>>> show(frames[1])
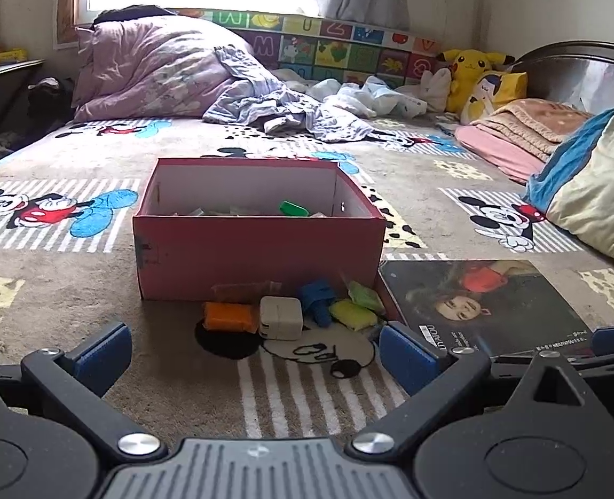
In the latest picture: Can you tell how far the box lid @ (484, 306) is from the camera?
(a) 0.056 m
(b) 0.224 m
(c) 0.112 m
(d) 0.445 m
d
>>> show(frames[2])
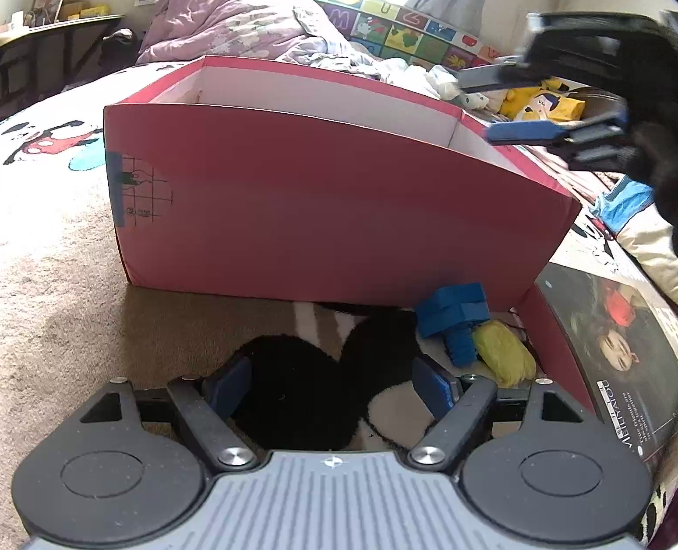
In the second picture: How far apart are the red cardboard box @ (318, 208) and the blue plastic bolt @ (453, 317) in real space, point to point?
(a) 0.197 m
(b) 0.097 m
b
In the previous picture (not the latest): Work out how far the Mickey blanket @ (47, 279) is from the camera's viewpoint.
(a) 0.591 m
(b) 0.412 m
b
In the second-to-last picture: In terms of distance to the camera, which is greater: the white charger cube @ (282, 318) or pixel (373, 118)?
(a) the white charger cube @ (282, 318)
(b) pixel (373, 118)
b
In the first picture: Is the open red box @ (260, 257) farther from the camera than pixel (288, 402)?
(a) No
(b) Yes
b
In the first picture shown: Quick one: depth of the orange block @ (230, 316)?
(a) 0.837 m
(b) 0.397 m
b
